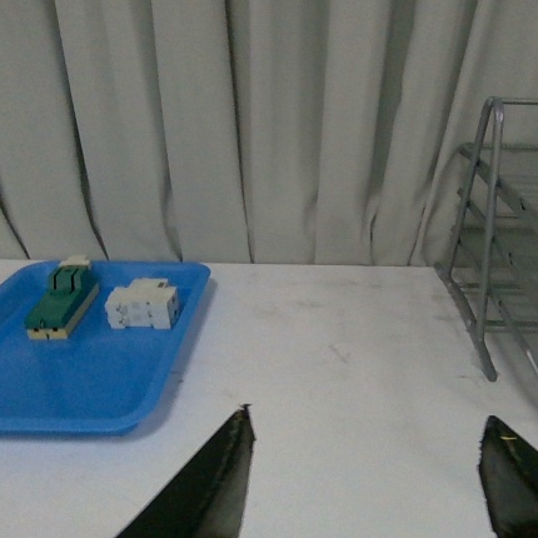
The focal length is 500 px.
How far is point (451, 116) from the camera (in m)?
0.623
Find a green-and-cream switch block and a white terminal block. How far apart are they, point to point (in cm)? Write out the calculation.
Green-and-cream switch block: at (60, 308), depth ≈ 58.6 cm
White terminal block: at (140, 305), depth ≈ 58.6 cm
Difference in the image plane ≈ 9.5 cm
Depth difference = 58.6 - 58.6 = 0.0 cm
Total distance = √(difference in the image plane² + depth difference²) = √(9.5² + 0.0²) = 9.5 cm
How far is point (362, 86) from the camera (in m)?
0.595
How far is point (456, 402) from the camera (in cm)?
50.2
